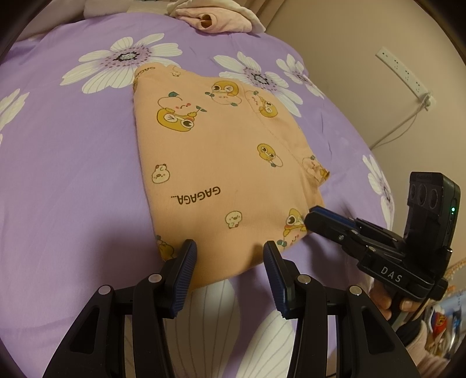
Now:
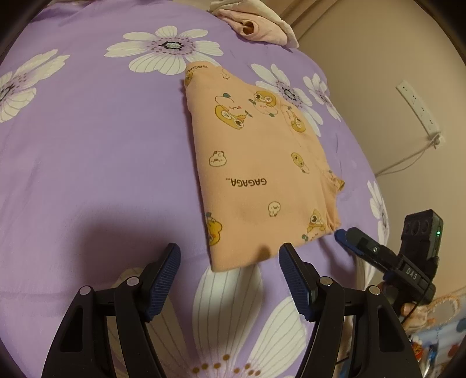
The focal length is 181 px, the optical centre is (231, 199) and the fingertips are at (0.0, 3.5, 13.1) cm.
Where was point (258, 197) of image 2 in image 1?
[211, 211]
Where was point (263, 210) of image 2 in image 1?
[218, 223]
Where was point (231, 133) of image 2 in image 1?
[176, 138]
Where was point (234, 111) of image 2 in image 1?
[181, 110]
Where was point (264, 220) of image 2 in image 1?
[221, 235]
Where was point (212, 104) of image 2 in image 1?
[154, 110]
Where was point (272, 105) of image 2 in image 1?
[234, 95]
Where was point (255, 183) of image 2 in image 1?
[205, 195]
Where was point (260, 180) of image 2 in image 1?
[212, 189]
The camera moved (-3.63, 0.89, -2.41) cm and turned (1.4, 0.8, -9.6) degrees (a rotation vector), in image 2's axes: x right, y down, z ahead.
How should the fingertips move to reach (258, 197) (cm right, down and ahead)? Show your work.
Same point in image 1: (211, 211)
Lens distortion: small
Corrected for the turn = (211, 211) rotated by (-1.4, -0.8, 9.6) degrees = (206, 212)
Shift in x = 206 - 258 = -52 px
Pixels from centre = 206 - 231 = -25 px
Depth = (focal length * move right - pixels from centre * move ahead) / shift = (181 * (-3.63) - (-25) * (-2.41)) / (-52) = (-657.03 - 60.25) / (-52) = -717.28 / (-52) = 13.8 cm
Right of the camera = (x - centre x) * depth / focal length = (258 - 231) * 13.8 / 181 = 2.1 cm
Down from the camera = (y - centre y) * depth / focal length = (197 - 199) * 13.8 / 181 = -0.2 cm
From the fingertips = (right, down, depth) - fingertips = (2.1, -0.2, 13.8) - (0.0, 3.5, 13.1) = (2.1, -3.7, 0.7) cm
Would the fingertips close on that exact spot? no
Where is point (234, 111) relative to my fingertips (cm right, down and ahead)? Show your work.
Same point in image 1: (181, 110)
Lens distortion: too large to triangulate
Depth by eye ≈ 16.8 cm
Right of the camera ≈ 0.2 cm
Down from the camera ≈ -9.1 cm
From the fingertips = (right, down, depth) - fingertips = (0.2, -9.1, 16.8) - (0.0, 3.5, 13.1) = (0.2, -12.6, 3.7) cm
Would the fingertips close on that exact spot? no
